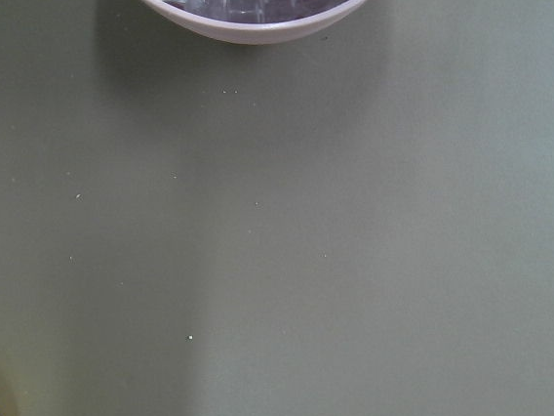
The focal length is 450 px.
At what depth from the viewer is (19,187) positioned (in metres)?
0.310

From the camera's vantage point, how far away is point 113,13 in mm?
314

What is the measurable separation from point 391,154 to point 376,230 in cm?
5.5

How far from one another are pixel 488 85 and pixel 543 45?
5.0 cm

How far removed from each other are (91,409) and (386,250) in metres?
0.235

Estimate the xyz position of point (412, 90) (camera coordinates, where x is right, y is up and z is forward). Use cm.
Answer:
(9.5, 8.3, 32.0)

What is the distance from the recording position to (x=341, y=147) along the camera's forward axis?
1.044ft

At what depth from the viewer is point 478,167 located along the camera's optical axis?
0.322 meters

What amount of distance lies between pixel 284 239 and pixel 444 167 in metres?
0.124

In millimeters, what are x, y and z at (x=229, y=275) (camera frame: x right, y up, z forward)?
(-33, -48, 315)

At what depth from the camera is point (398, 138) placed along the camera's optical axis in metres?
0.320

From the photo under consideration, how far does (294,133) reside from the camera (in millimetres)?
317

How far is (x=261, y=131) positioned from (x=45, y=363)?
0.221 meters

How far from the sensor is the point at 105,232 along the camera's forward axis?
0.312 m

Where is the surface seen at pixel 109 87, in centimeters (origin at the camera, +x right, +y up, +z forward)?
(-11.6, 8.4, 31.3)

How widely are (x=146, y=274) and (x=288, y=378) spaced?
4.84 inches

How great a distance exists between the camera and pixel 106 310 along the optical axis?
1.023ft

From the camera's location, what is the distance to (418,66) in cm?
32.1
